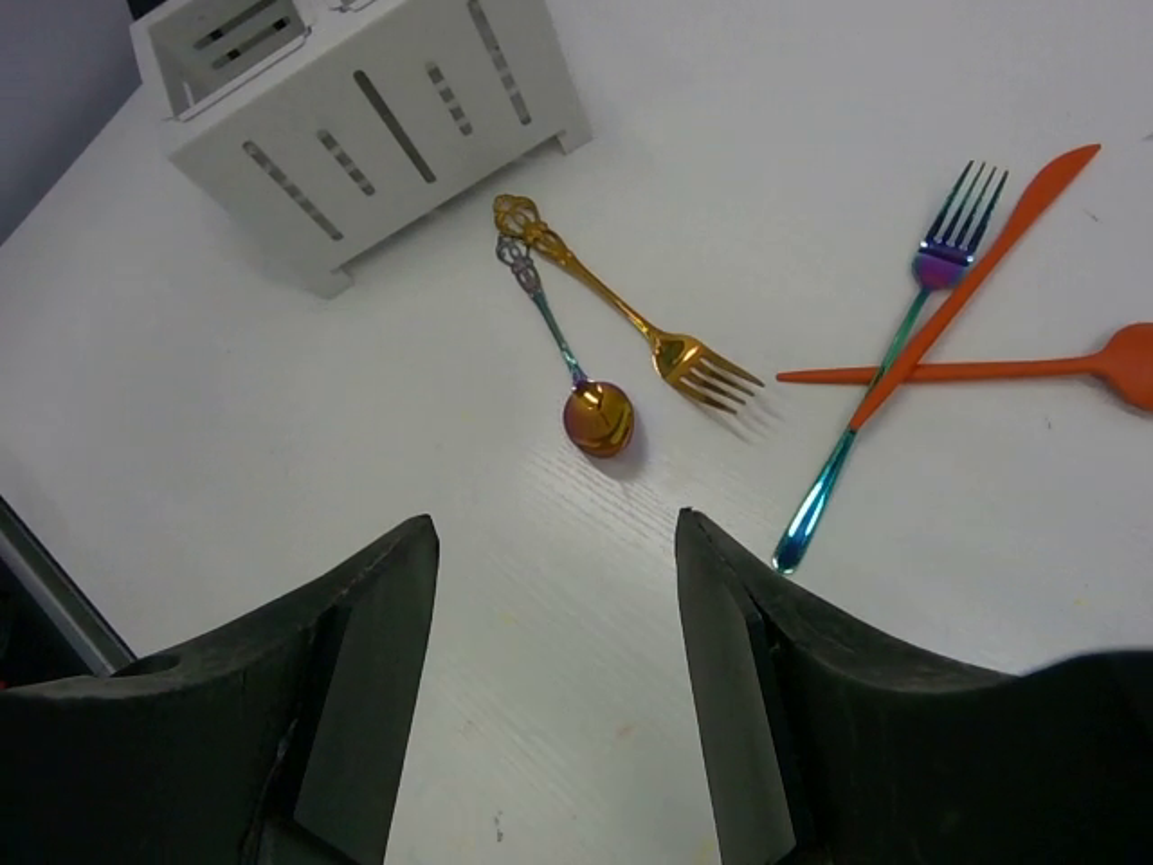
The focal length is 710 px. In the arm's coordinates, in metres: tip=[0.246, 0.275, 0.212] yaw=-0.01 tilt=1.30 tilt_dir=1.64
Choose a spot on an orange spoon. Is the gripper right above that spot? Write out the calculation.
Orange spoon: at (982, 372)
Where the gripper would land: (684, 645)
Error right in the image ≈ 0.142 m
Error up in the image ≈ 0.109 m
Image right, in the arm's axes = (cos(yaw), sin(yaw)) = (cos(-0.01), sin(-0.01)) = (1.000, -0.010)
Image up, in the arm's axes = (-sin(yaw), cos(yaw)) = (0.010, 1.000)
Move = error right × image right + error up × image up = 0.142 × (1.000, -0.010) + 0.109 × (0.010, 1.000) = (0.143, 0.108) m
Goal = tip + move = (0.246, 0.275) + (0.143, 0.108) = (0.389, 0.383) m
Distance to move = √(0.143² + 0.108²) = 0.179 m
Lined up (within 0.02 m)? 0.179 ≥ 0.02, so no
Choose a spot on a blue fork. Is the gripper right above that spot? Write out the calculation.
Blue fork: at (883, 366)
Where the gripper would land: (684, 645)
Error right in the image ≈ 0.102 m
Error up in the image ≈ 0.117 m
Image right, in the arm's axes = (cos(yaw), sin(yaw)) = (cos(-0.01), sin(-0.01)) = (1.000, -0.010)
Image up, in the arm's axes = (-sin(yaw), cos(yaw)) = (0.010, 1.000)
Move = error right × image right + error up × image up = 0.102 × (1.000, -0.010) + 0.117 × (0.010, 1.000) = (0.103, 0.116) m
Goal = tip + move = (0.246, 0.275) + (0.103, 0.116) = (0.349, 0.391) m
Distance to move = √(0.103² + 0.116²) = 0.155 m
Lined up (within 0.02 m)? 0.155 ≥ 0.02, so no
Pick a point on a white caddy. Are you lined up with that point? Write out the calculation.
White caddy: at (361, 112)
Where the gripper would land: (684, 645)
Error right in the image ≈ -0.123 m
Error up in the image ≈ 0.240 m
Image right, in the arm's axes = (cos(yaw), sin(yaw)) = (cos(-0.01), sin(-0.01)) = (1.000, -0.010)
Image up, in the arm's axes = (-sin(yaw), cos(yaw)) = (0.010, 1.000)
Move = error right × image right + error up × image up = -0.123 × (1.000, -0.010) + 0.240 × (0.010, 1.000) = (-0.121, 0.241) m
Goal = tip + move = (0.246, 0.275) + (-0.121, 0.241) = (0.125, 0.516) m
Distance to move = √((-0.121)² + 0.241²) = 0.270 m
Lined up (within 0.02 m)? 0.270 ≥ 0.02, so no
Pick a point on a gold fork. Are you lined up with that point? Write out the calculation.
Gold fork: at (678, 354)
Where the gripper would land: (684, 645)
Error right in the image ≈ 0.009 m
Error up in the image ≈ 0.140 m
Image right, in the arm's axes = (cos(yaw), sin(yaw)) = (cos(-0.01), sin(-0.01)) = (1.000, -0.010)
Image up, in the arm's axes = (-sin(yaw), cos(yaw)) = (0.010, 1.000)
Move = error right × image right + error up × image up = 0.009 × (1.000, -0.010) + 0.140 × (0.010, 1.000) = (0.010, 0.140) m
Goal = tip + move = (0.246, 0.275) + (0.010, 0.140) = (0.256, 0.415) m
Distance to move = √(0.010² + 0.140²) = 0.140 m
Lined up (within 0.02 m)? 0.140 ≥ 0.02, so no
